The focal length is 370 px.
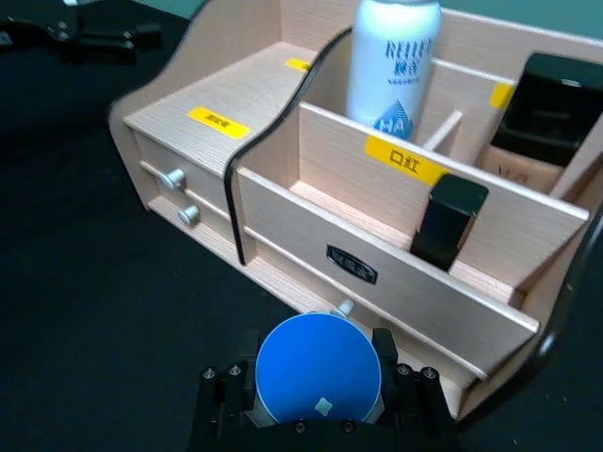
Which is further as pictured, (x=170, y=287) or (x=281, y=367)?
(x=170, y=287)

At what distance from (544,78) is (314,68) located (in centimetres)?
12.2

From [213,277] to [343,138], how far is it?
5.20 inches

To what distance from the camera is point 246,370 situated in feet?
0.454

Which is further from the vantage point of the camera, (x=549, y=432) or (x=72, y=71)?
(x=72, y=71)

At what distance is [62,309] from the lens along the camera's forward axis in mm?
248

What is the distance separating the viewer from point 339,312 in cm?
21.7

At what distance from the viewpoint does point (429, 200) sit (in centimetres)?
14.5

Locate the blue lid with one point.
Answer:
[318, 366]

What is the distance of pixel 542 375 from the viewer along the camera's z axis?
0.214m

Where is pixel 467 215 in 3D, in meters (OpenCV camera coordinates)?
(0.063, -0.004, 0.138)

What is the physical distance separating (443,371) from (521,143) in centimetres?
12.7

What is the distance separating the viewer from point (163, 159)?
25.6cm

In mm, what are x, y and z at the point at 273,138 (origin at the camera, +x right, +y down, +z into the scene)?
(-15, -52, 219)

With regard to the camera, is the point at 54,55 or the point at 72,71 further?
the point at 72,71

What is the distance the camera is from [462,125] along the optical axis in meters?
0.230

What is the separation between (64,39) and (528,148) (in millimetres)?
302

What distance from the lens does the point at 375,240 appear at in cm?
17.0
